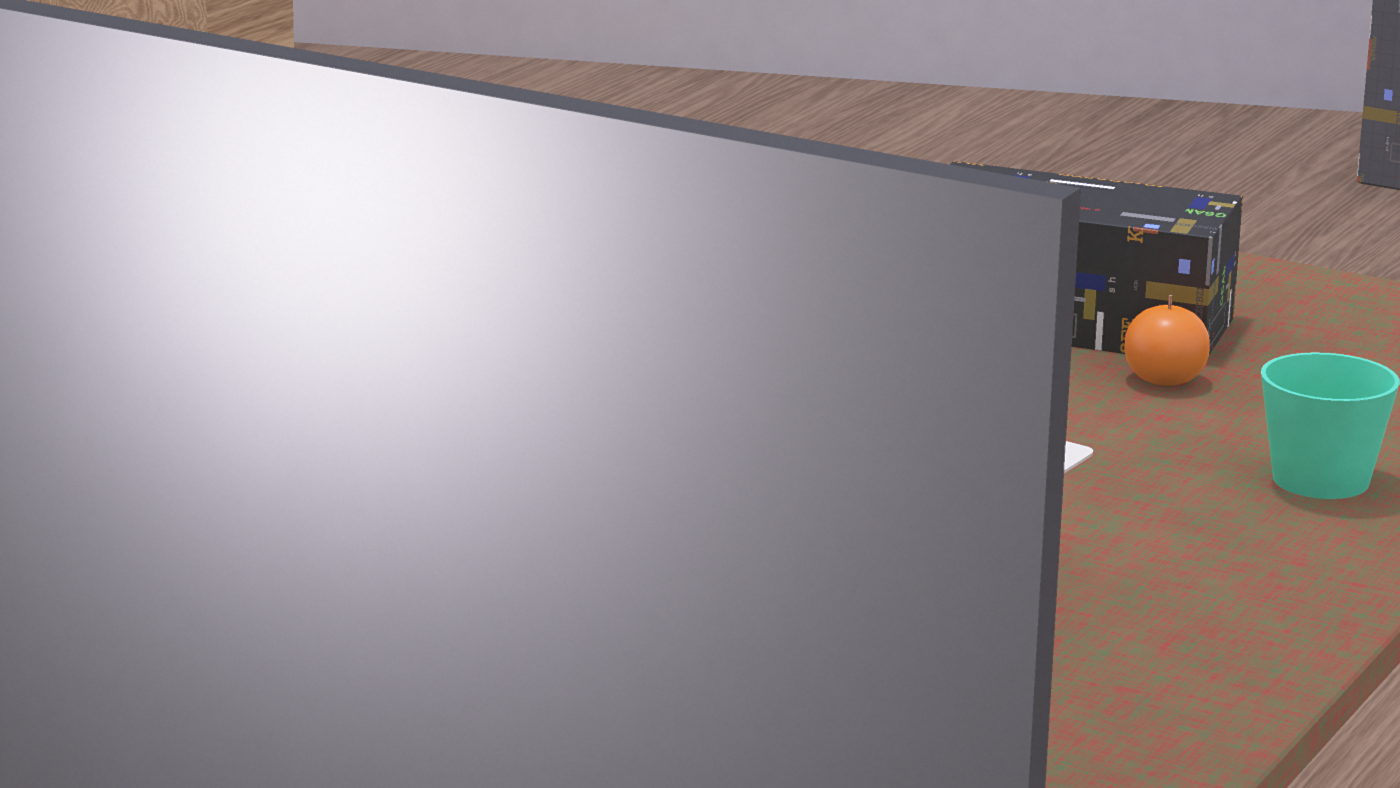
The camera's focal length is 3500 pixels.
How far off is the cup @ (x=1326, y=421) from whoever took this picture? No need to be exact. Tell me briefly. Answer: Roughly 2.3 meters from the viewpoint.
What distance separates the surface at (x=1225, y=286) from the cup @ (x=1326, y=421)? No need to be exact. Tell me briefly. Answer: Just about 0.3 meters.
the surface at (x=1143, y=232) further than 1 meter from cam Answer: Yes
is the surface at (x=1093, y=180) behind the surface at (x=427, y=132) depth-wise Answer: Yes
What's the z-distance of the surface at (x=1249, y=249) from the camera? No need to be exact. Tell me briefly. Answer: Looks like 4.8 meters.
